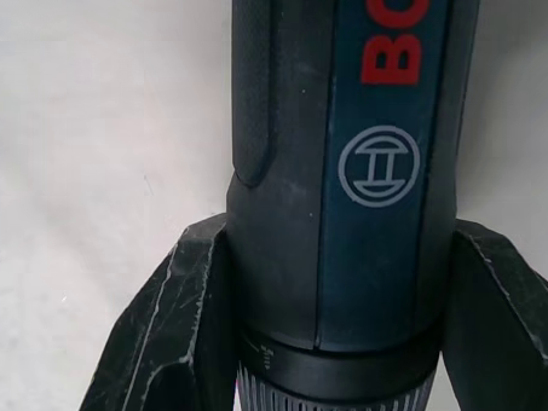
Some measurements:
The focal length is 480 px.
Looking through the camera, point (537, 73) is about 8.4 cm away.
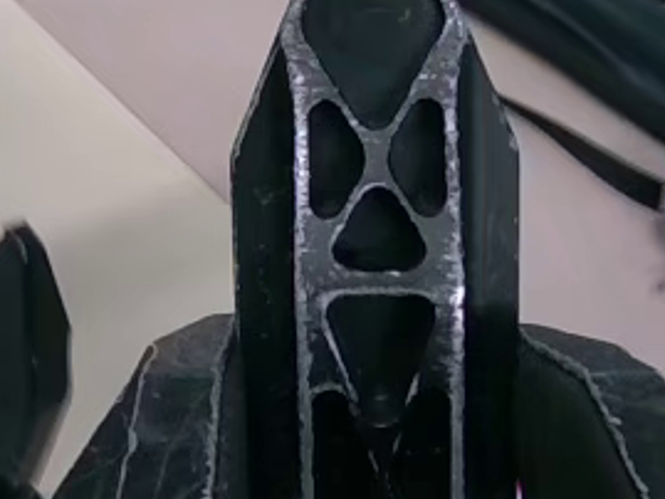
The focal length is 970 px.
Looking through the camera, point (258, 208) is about 8.5 cm away.
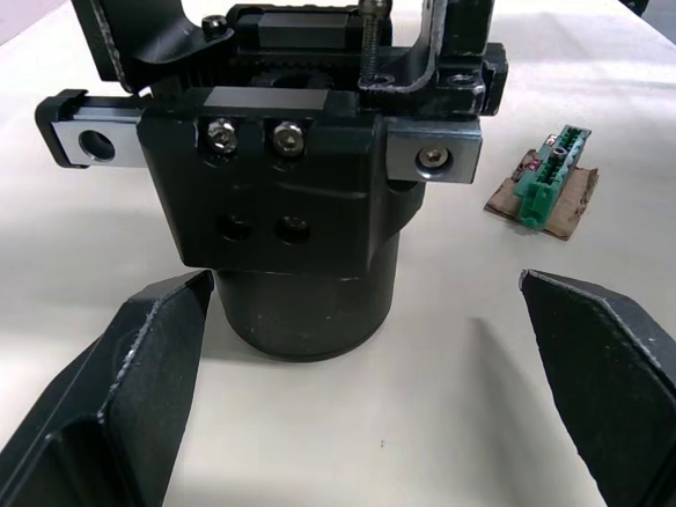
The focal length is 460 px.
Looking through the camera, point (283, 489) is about 8.9 cm away.
